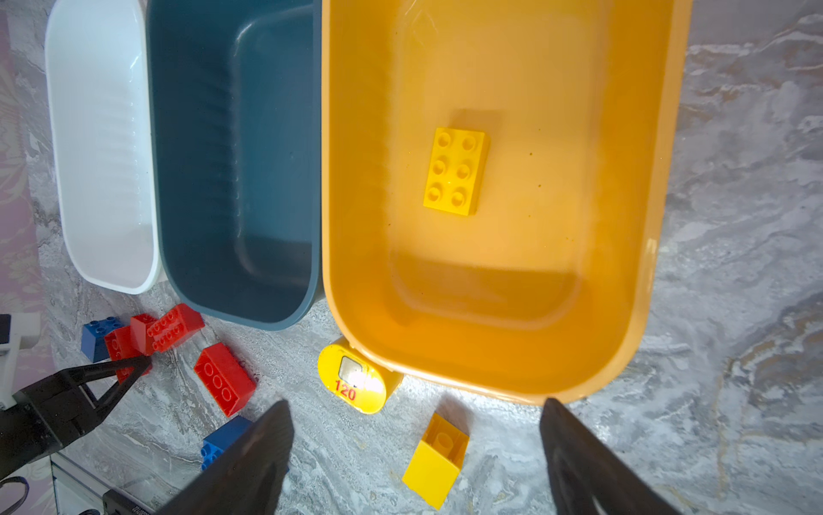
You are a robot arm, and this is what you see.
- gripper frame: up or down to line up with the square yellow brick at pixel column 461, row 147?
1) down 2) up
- 2
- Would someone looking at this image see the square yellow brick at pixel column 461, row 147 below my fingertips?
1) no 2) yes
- 1
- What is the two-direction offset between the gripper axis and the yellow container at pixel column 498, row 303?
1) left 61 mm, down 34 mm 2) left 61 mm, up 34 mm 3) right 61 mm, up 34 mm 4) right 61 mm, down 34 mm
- 4
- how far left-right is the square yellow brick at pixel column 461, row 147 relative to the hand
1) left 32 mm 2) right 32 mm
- 2
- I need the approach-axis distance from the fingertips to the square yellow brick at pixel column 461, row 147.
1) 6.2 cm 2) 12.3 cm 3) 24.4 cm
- 2
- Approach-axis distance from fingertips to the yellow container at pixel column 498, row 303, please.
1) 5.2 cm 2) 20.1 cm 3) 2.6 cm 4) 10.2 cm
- 4
